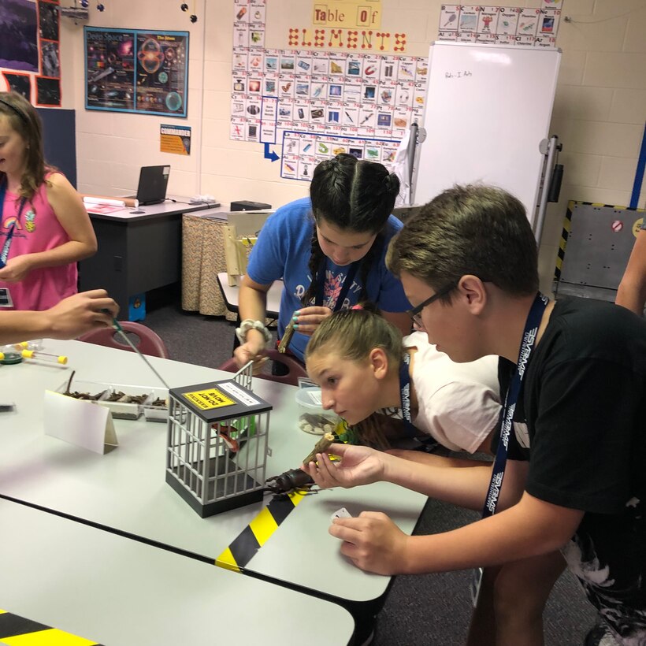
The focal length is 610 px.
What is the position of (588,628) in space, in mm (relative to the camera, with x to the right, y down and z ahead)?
(825, 950, 1903)

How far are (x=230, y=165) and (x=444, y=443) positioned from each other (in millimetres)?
3898

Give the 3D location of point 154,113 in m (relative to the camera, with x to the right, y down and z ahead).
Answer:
(-1.36, -1.69, 4.93)

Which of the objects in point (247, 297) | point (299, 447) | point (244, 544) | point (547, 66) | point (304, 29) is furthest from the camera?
point (304, 29)

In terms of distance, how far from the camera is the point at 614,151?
385cm

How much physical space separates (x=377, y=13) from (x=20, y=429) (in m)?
3.78

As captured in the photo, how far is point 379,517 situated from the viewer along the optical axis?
101cm

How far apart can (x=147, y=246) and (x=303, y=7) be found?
200 centimetres

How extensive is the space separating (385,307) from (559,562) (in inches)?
34.1

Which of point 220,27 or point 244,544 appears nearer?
point 244,544

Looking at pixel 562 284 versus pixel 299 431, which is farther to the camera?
pixel 562 284

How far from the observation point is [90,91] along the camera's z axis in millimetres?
5094

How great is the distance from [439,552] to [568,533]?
20 cm

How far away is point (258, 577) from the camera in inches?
38.0

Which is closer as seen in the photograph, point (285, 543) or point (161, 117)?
point (285, 543)

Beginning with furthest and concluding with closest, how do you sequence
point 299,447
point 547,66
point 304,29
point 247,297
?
1. point 304,29
2. point 547,66
3. point 247,297
4. point 299,447

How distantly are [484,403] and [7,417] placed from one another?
1073mm

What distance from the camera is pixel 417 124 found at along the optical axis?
13.7 ft

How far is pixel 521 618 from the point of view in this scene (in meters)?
1.29

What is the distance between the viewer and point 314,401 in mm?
1583

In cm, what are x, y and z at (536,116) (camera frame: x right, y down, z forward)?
(126, -122, 361)

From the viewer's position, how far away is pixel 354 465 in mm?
1215

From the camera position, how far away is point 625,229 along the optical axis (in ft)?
12.6
